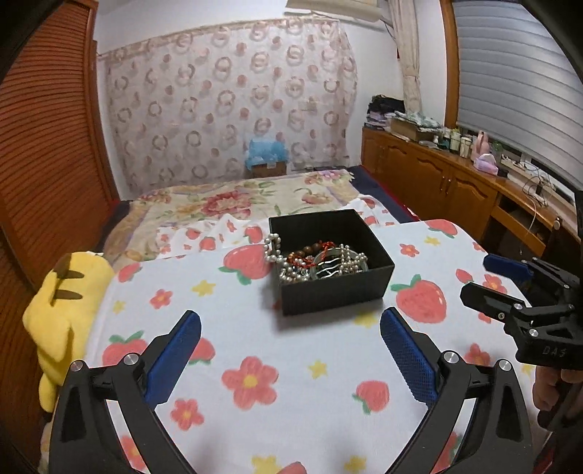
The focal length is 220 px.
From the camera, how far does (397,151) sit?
1591mm

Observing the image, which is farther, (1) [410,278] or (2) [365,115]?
(2) [365,115]

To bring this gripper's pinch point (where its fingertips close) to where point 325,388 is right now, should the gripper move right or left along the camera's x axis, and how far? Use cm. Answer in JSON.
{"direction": "right", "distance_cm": 3.3}

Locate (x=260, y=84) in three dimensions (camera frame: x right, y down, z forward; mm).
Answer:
(-265, -1417, 1550)

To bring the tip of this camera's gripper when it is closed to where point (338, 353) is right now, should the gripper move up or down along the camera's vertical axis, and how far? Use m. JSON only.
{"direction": "down", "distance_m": 0.073}

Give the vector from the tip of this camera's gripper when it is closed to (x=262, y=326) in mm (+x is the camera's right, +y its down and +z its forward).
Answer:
(-32, 53, 109)

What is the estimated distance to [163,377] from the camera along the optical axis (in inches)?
2.47

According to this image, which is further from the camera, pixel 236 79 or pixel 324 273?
pixel 236 79

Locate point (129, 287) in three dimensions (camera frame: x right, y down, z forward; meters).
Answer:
(-0.255, 0.062, 0.283)

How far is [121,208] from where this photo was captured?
958 mm

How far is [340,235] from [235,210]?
81.6 centimetres

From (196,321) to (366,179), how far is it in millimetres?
1368

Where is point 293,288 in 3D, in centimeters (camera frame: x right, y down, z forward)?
(0.2, 3.9, 21.9)

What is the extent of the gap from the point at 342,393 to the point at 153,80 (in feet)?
7.409

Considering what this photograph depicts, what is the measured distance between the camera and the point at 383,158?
1800mm

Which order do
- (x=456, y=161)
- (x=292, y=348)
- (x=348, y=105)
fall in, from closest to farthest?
(x=292, y=348) < (x=456, y=161) < (x=348, y=105)

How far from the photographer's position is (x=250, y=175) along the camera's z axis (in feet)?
6.359

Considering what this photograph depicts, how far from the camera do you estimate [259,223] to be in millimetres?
870

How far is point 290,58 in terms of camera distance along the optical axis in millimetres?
1435

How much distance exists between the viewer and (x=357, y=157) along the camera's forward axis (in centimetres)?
215.3

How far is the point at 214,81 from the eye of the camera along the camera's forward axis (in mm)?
1428

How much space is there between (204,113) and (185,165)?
515 millimetres

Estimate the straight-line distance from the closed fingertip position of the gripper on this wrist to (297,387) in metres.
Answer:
0.111

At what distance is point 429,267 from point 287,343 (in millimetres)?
242

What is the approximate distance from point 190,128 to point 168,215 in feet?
3.596

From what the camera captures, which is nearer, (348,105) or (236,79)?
(236,79)

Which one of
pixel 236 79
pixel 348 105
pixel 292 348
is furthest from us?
pixel 348 105
